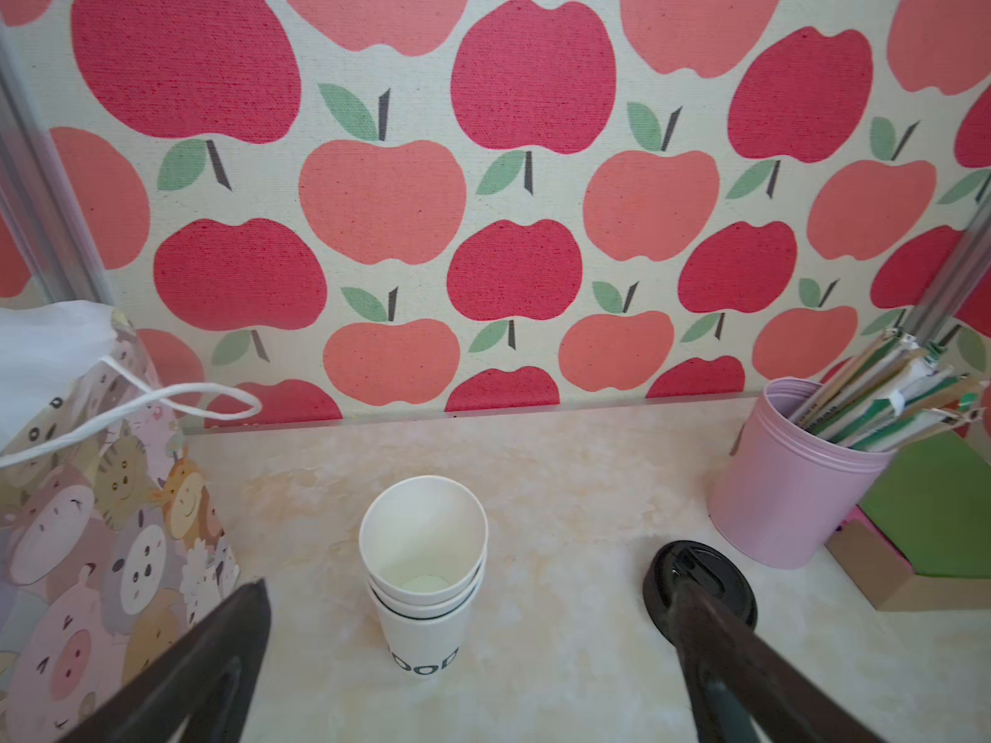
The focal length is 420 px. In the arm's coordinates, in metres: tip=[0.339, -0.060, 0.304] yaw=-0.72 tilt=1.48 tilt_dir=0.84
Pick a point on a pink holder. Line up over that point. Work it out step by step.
Pink holder: pixel (793, 483)
Where the gripper would land: below the image
Error right in the image ≈ 0.314 m
Error up in the image ≈ 0.217 m
Image right, in the arm's axes = (cos(yaw), sin(yaw)) = (cos(-0.72), sin(-0.72)) = (0.752, -0.659)
Image up, in the arm's axes = (-sin(yaw), cos(yaw)) = (0.659, 0.752)
Move = error right * image right + error up * image up = 0.314 * (0.752, -0.659) + 0.217 * (0.659, 0.752) = (0.379, -0.044) m
New position = tip + move = (0.339, -0.060) + (0.379, -0.044) = (0.718, -0.104) m
Length of the move = sqrt(0.379^2 + (-0.044)^2) = 0.382 m
Already lined up (within 0.02 m)? 0.382 >= 0.02, so no
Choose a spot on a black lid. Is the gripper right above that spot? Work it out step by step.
Black lid: pixel (685, 558)
Where the gripper would land: below the image
Error right in the image ≈ 0.221 m
Error up in the image ≈ 0.187 m
Image right, in the arm's axes = (cos(yaw), sin(yaw)) = (cos(-0.72), sin(-0.72)) = (0.752, -0.659)
Image up, in the arm's axes = (-sin(yaw), cos(yaw)) = (0.659, 0.752)
Move = error right * image right + error up * image up = 0.221 * (0.752, -0.659) + 0.187 * (0.659, 0.752) = (0.289, -0.005) m
New position = tip + move = (0.339, -0.060) + (0.289, -0.005) = (0.628, -0.065) m
Length of the move = sqrt(0.289^2 + (-0.005)^2) = 0.289 m
Lined up (within 0.02 m)? 0.289 >= 0.02, so no
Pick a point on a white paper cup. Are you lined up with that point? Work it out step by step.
White paper cup: pixel (425, 530)
Where the gripper would land: below the image
Error right in the image ≈ -0.022 m
Error up in the image ≈ 0.155 m
Image right, in the arm's axes = (cos(yaw), sin(yaw)) = (cos(-0.72), sin(-0.72)) = (0.752, -0.659)
Image up, in the arm's axes = (-sin(yaw), cos(yaw)) = (0.659, 0.752)
Move = error right * image right + error up * image up = -0.022 * (0.752, -0.659) + 0.155 * (0.659, 0.752) = (0.086, 0.131) m
New position = tip + move = (0.339, -0.060) + (0.086, 0.131) = (0.425, 0.071) m
Length of the move = sqrt(0.086^2 + 0.131^2) = 0.157 m
Lined up (within 0.02 m)? 0.157 >= 0.02, so no
